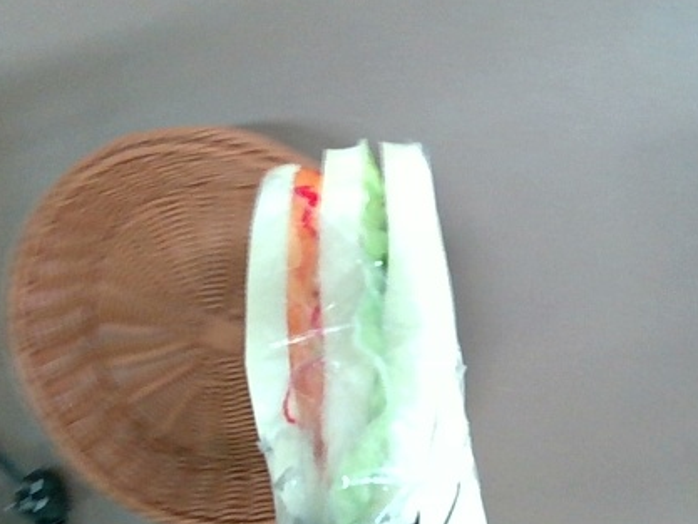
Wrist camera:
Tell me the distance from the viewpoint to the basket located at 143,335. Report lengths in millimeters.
506

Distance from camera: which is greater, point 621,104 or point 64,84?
point 64,84

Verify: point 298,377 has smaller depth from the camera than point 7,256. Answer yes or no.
yes

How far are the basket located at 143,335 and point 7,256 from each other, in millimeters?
123

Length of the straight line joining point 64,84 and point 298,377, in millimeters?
421

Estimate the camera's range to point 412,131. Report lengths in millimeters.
446

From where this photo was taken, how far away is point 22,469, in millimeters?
564

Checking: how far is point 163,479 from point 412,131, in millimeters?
320

